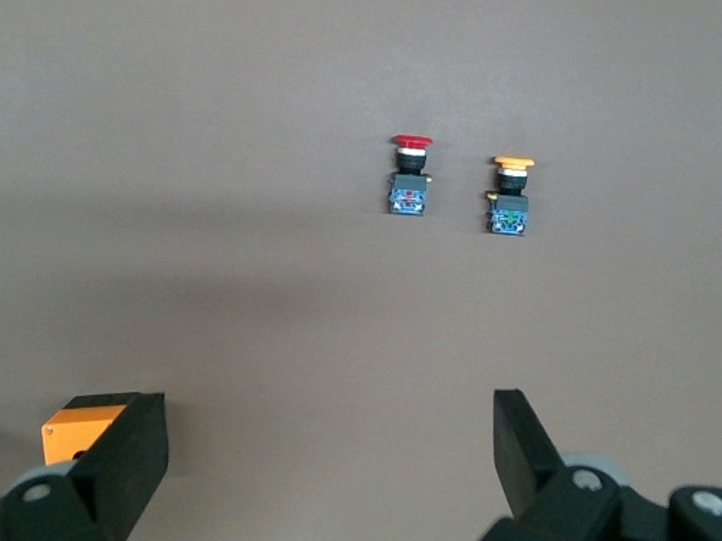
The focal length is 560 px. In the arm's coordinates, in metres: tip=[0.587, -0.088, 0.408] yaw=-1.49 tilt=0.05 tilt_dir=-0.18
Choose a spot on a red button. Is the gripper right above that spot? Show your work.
Red button: at (406, 175)
Where the gripper would land: (347, 231)
Offset right in the picture ≈ 0.059 m
Offset up in the picture ≈ 0.056 m
Picture right, in the arm's axes = (cos(yaw), sin(yaw)) = (cos(-1.49), sin(-1.49)) = (0.081, -0.997)
Picture up, in the arm's axes = (-sin(yaw), cos(yaw)) = (0.997, 0.081)
Move = offset right × picture right + offset up × picture up = 0.059 × (0.081, -0.997) + 0.056 × (0.997, 0.081) = (0.061, -0.054) m
Target = tip + move = (0.587, -0.088) + (0.061, -0.054) = (0.648, -0.142) m
Length of the move = √(0.061² + (-0.054)²) = 0.081 m
Lined up (within 0.02 m)? 0.081 ≥ 0.02, so no
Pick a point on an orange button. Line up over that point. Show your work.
Orange button: at (510, 198)
Where the gripper would land: (347, 231)
Offset right in the picture ≈ 0.161 m
Offset up in the picture ≈ 0.032 m
Picture right, in the arm's axes = (cos(yaw), sin(yaw)) = (cos(-1.49), sin(-1.49)) = (0.081, -0.997)
Picture up, in the arm's axes = (-sin(yaw), cos(yaw)) = (0.997, 0.081)
Move = offset right × picture right + offset up × picture up = 0.161 × (0.081, -0.997) + 0.032 × (0.997, 0.081) = (0.045, -0.158) m
Target = tip + move = (0.587, -0.088) + (0.045, -0.158) = (0.632, -0.246) m
Length of the move = √(0.045² + (-0.158)²) = 0.164 m
Lined up before the move (within 0.02 m)? 0.164 ≥ 0.02, so no
